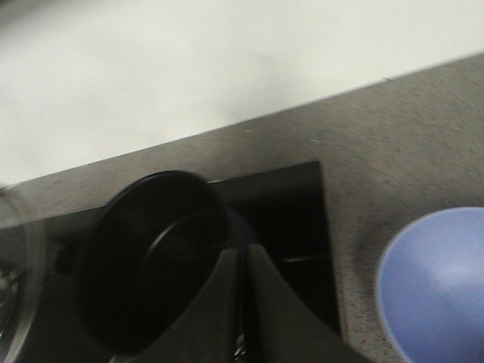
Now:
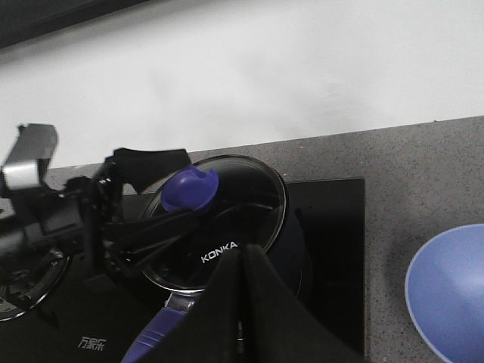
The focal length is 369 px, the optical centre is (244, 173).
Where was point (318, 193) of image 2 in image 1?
[272, 184]
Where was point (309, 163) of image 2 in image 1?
[258, 149]
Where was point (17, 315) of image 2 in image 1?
out of view
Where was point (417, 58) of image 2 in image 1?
[357, 13]
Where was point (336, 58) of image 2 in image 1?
[265, 27]
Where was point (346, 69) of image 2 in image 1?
[279, 38]
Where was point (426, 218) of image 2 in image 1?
[392, 197]
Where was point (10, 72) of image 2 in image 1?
out of view
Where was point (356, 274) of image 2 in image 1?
[326, 277]
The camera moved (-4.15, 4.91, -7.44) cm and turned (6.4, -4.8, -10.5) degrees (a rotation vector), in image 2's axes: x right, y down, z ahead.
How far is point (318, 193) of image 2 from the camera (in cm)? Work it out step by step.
Same point in image 1: (272, 184)
Lens distortion: small
Corrected for the turn = (272, 184) rotated by (-6.4, 4.8, 10.5) degrees = (297, 234)
Disparity in y = 234 − 193 = 41 px
Pixels from centre = 234 − 173 = 61 px
Depth = (focal length × move down − pixels from centre × move ahead) / disparity = (369 × 4.91 − 61 × (-7.44)) / 41 = (1811.79 − (-453.84)) / 41 = 2265.63 / 41 = 55.3 cm
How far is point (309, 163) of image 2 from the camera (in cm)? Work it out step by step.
Same point in image 1: (258, 149)
Lens distortion: small
Corrected for the turn = (258, 149) rotated by (-6.4, 4.8, 10.5) degrees = (289, 196)
Disparity in y = 196 − 163 = 33 px
Pixels from centre = 196 − 173 = 23 px
Depth = (focal length × move down − pixels from centre × move ahead) / disparity = (369 × 4.91 − 23 × (-7.44)) / 33 = (1811.79 − (-171.12)) / 33 = 1982.91 / 33 = 60.1 cm
